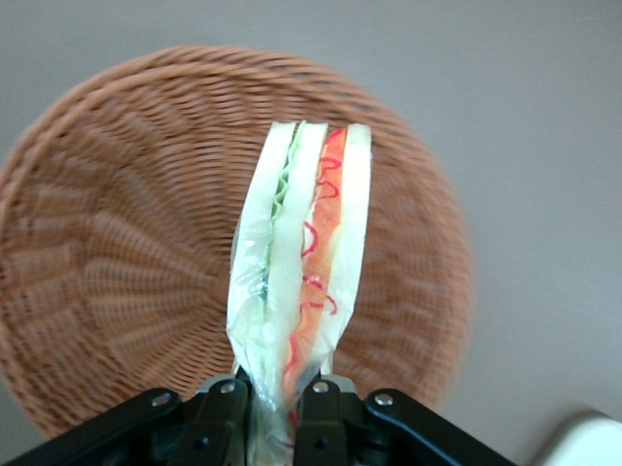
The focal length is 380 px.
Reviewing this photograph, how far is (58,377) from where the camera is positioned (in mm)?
247

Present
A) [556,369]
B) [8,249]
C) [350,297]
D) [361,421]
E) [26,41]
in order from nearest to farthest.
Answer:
1. [361,421]
2. [350,297]
3. [8,249]
4. [26,41]
5. [556,369]

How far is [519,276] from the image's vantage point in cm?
29.2

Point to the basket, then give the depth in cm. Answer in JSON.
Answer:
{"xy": [117, 243], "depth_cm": 26.0}

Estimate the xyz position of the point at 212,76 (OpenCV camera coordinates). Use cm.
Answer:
(-5.7, -9.1, 21.1)

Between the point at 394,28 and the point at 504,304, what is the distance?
0.22 meters

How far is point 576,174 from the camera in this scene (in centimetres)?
27.9

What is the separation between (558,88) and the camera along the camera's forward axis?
0.27 m

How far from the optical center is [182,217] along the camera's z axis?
0.26 metres

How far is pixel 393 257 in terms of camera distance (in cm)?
26.5

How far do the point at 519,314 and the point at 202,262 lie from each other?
0.812 ft

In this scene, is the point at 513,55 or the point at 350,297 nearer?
the point at 350,297

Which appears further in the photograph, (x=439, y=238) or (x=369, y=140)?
(x=439, y=238)

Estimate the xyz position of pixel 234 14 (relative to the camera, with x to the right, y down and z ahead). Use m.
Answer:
(-0.052, -0.148, 0.248)

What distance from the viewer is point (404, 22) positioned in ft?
0.83

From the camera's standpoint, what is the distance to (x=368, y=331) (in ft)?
0.92

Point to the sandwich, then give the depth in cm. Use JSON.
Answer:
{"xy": [306, 252], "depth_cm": 13.0}

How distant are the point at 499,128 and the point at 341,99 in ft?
0.44
